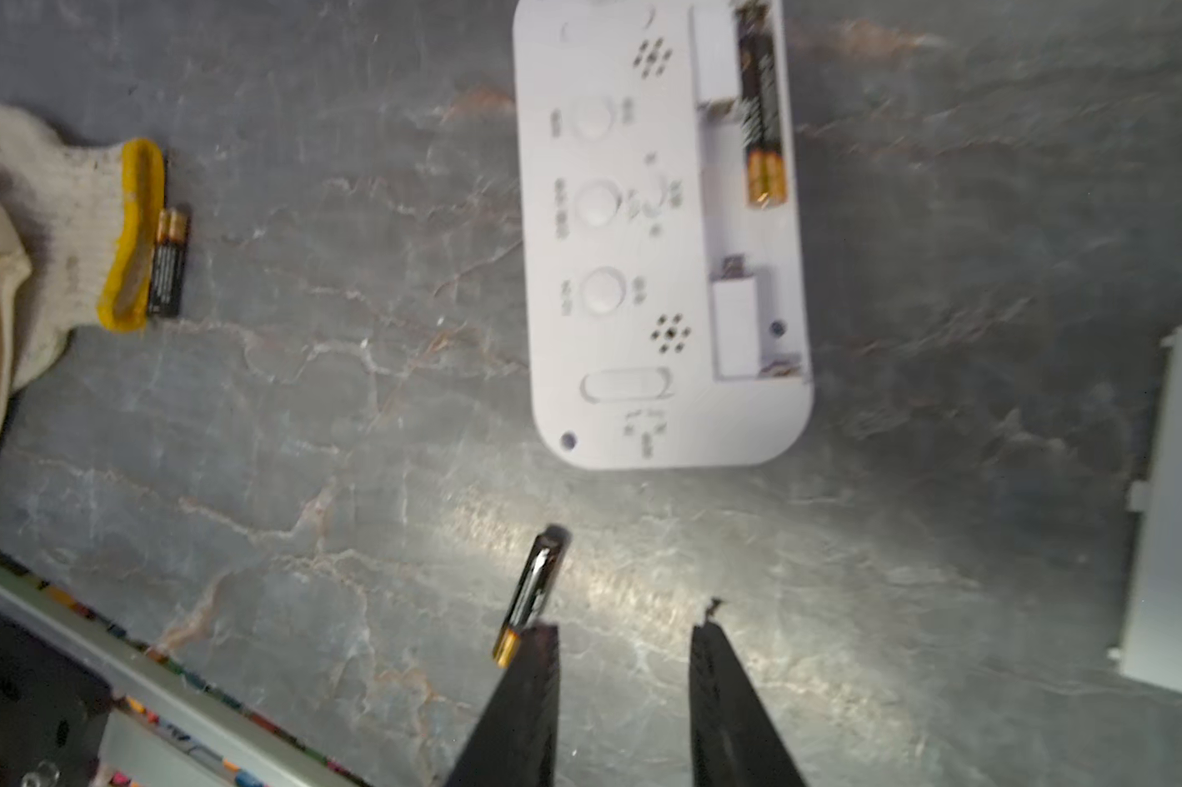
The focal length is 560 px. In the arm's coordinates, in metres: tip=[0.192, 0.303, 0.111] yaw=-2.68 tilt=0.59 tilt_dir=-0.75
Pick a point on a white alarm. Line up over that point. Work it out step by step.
White alarm: pixel (673, 374)
Spot straight below the gripper: (688, 526)
Gap right in the picture ≈ 0.002 m
Gap up in the picture ≈ 0.046 m
Picture right, in the arm's axes = (cos(yaw), sin(yaw)) = (cos(-2.68), sin(-2.68)) = (-0.895, -0.445)
Picture up, in the arm's axes = (-sin(yaw), cos(yaw)) = (0.445, -0.895)
Move = gap right × picture right + gap up × picture up = 0.002 × (-0.895, -0.445) + 0.046 × (0.445, -0.895) = (0.019, -0.042) m
Target = tip + move = (0.192, 0.303) + (0.019, -0.042) = (0.211, 0.261) m
Distance to move = √(0.019² + (-0.042)²) = 0.046 m
Already lined up (within 0.02 m)? 0.046 ≥ 0.02, so no
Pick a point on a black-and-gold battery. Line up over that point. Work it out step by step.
Black-and-gold battery: pixel (172, 218)
Spot straight below the gripper: (688, 526)
Gap right in the picture ≈ -0.217 m
Gap up in the picture ≈ 0.109 m
Picture right, in the arm's axes = (cos(yaw), sin(yaw)) = (cos(-2.68), sin(-2.68)) = (-0.895, -0.445)
Picture up, in the arm's axes = (-sin(yaw), cos(yaw)) = (0.445, -0.895)
Move = gap right × picture right + gap up × picture up = -0.217 × (-0.895, -0.445) + 0.109 × (0.445, -0.895) = (0.243, -0.001) m
Target = tip + move = (0.192, 0.303) + (0.243, -0.001) = (0.435, 0.302) m
Distance to move = √(0.243² + (-0.001)²) = 0.243 m
Already lined up (within 0.02 m)? 0.243 ≥ 0.02, so no
